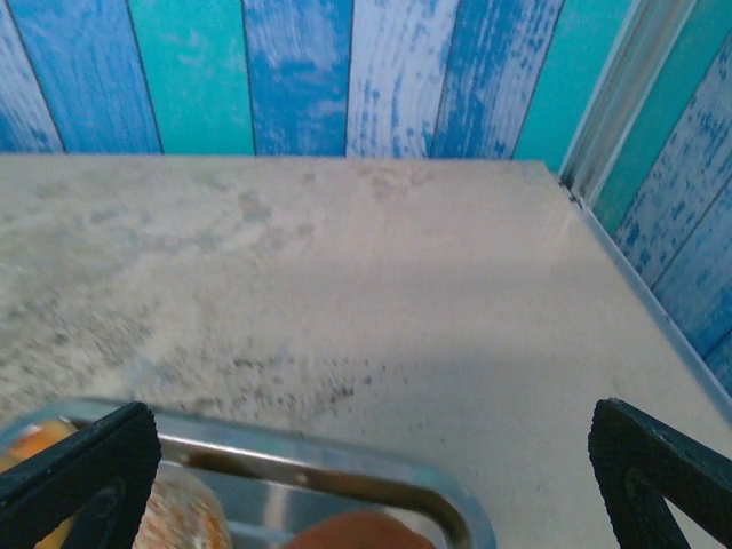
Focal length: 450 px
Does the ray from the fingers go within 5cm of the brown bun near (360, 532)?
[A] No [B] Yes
[A]
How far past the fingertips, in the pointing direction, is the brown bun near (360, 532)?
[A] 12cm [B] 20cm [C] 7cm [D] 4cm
[D]
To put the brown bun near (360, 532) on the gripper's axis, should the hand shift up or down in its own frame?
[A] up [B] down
[B]
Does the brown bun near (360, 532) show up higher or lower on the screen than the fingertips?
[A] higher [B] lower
[B]
